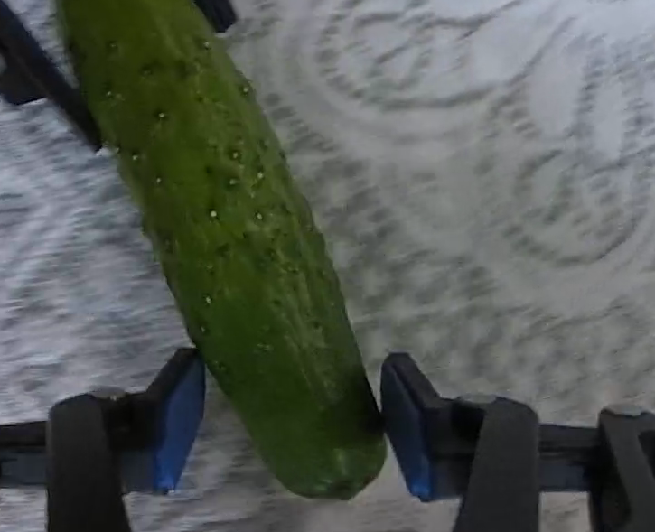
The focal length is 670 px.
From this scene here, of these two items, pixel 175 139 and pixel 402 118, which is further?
pixel 402 118

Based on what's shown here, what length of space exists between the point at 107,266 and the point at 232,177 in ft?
0.23

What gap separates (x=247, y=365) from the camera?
12.8cm

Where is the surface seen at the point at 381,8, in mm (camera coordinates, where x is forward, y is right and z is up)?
(206, 18, 82)

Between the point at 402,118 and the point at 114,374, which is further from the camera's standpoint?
the point at 402,118

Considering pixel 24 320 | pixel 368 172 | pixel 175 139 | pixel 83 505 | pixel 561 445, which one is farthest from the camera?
pixel 368 172

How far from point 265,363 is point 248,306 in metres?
0.01

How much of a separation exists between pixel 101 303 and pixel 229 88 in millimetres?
78

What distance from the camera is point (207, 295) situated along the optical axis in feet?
0.42

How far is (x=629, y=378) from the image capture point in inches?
8.01

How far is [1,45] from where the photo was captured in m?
0.13

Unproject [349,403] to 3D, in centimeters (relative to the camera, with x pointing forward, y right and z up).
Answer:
(13.4, 0.4, -2.7)

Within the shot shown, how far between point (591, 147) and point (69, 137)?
0.17 meters

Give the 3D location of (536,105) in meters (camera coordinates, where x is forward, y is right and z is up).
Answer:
(0.210, 0.069, 0.052)

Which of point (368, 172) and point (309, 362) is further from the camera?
point (368, 172)

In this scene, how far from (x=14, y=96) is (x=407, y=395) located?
11.2 centimetres

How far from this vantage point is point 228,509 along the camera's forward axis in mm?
178

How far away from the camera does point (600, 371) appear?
202 millimetres

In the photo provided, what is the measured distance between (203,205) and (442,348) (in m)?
0.10

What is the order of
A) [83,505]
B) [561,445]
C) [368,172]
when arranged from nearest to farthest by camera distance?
[83,505] < [561,445] < [368,172]

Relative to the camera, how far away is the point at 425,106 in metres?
0.20

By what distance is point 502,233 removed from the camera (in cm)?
20.2

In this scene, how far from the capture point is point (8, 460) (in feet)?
0.30
